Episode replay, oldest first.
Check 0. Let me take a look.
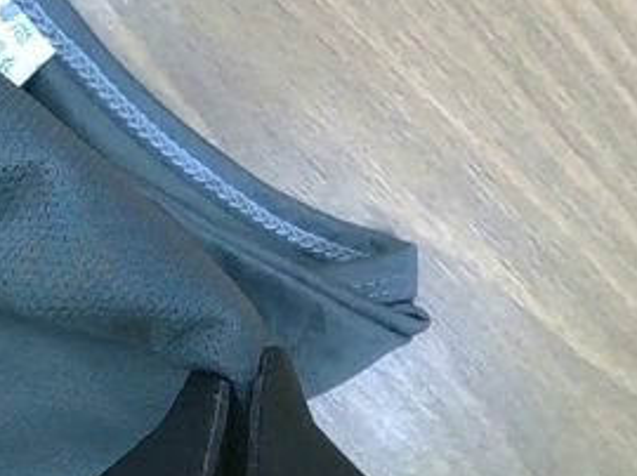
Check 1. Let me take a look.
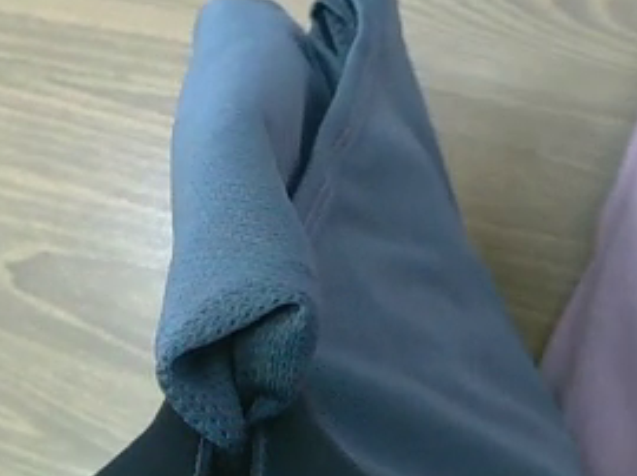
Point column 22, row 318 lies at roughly 17.9 in from the camera.
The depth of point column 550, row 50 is 14.5 in.
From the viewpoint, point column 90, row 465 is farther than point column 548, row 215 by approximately 2.7 in.
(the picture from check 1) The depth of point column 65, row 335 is 17.5 in.
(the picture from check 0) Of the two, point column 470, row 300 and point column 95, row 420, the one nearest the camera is point column 95, row 420.
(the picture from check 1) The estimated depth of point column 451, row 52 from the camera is 15.1 in.
